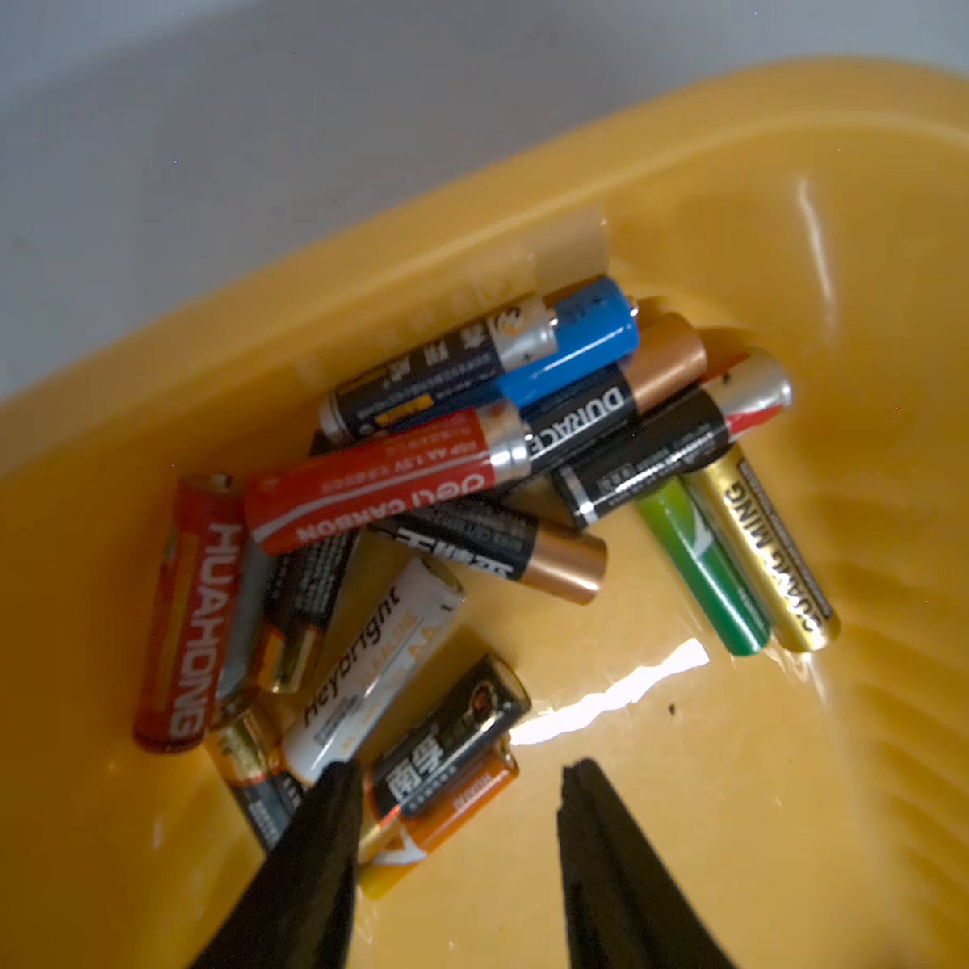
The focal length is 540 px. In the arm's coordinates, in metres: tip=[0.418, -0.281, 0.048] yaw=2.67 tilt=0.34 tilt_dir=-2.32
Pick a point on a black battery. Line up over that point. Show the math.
Black battery: pixel (453, 730)
Where the gripper would land: (459, 728)
Gap right in the image ≈ -0.001 m
Gap up in the image ≈ 0.000 m
Image right, in the arm's axes = (cos(yaw), sin(yaw)) = (cos(2.67), sin(2.67)) = (-0.891, 0.454)
Image up, in the arm's axes = (-sin(yaw), cos(yaw)) = (-0.454, -0.891)
Move = gap right · image right + gap up · image up = -0.001 · (-0.891, 0.454) + 0.000 · (-0.454, -0.891) = (0.001, 0.000) m
Target = tip + move = (0.418, -0.281) + (0.001, 0.000) = (0.419, -0.281) m
Distance to move = √(0.001² + 0.000²) = 0.001 m
Lined up before moving (within 0.02 m)? 0.001 < 0.02, so yes
